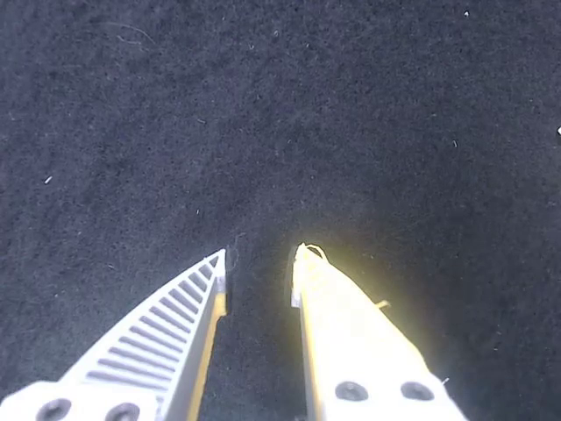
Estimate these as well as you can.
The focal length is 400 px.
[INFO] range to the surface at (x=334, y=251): 6.3 inches
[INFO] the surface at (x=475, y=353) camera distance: 6.6 inches
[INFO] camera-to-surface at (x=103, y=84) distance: 6.1 inches
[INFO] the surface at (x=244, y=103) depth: 6.3 inches
